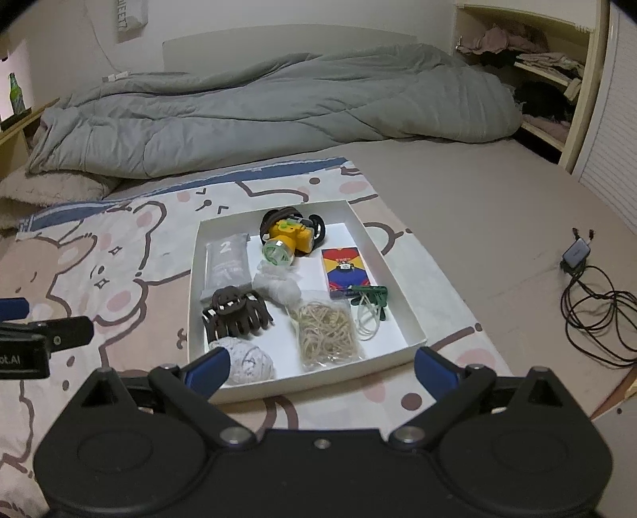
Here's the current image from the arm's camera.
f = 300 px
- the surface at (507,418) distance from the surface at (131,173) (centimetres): 91.5
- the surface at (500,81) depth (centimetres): 86.7
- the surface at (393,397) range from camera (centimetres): 31.5
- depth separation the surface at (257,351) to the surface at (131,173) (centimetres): 35.1
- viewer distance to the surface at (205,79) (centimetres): 82.4
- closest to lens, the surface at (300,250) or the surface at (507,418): surface at (507,418)
